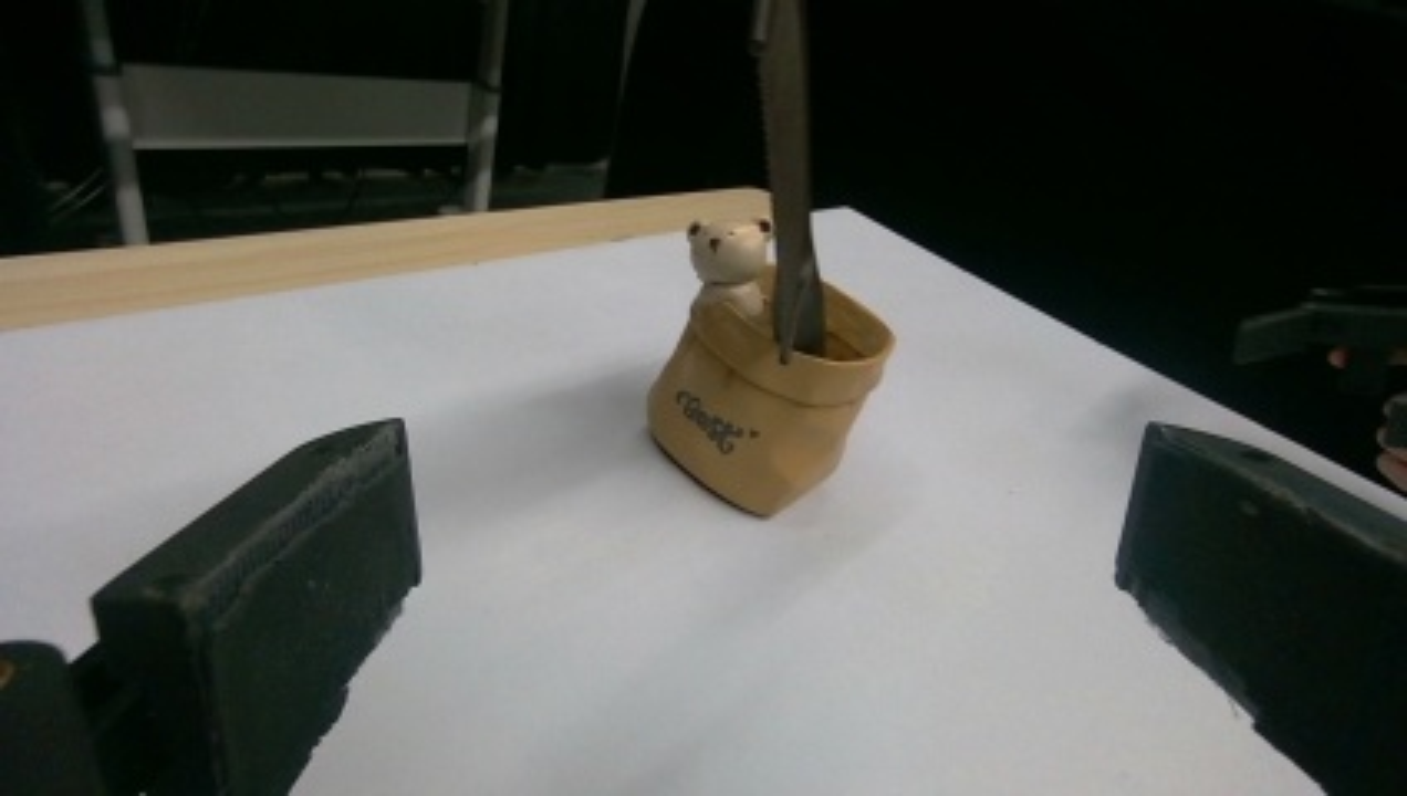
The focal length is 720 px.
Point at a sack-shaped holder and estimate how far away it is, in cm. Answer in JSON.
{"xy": [754, 416], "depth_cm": 26.5}
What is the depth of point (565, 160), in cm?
243.5
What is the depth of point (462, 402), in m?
0.299
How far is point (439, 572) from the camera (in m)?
0.230
